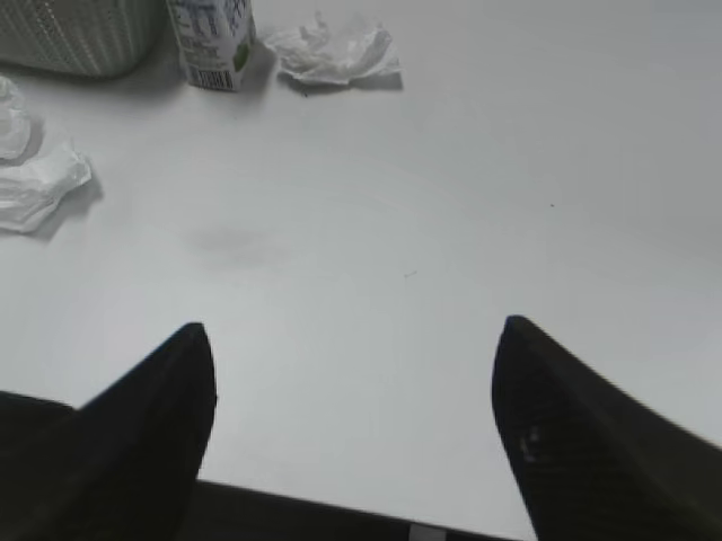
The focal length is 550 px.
Who's farther from the camera here, the point at (203, 521) or the point at (105, 19)? -> The point at (105, 19) is further away.
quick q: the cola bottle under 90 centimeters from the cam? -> I don't see a cola bottle.
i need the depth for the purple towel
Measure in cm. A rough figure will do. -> I can't spot any purple towel.
Let me check the distance from the point at (236, 411) to the carton at (208, 45). Measure in cm. A rough figure will do. -> It comes to 25 centimeters.
between the point at (436, 390) and the point at (615, 73) which is further from camera -> My answer is the point at (615, 73).
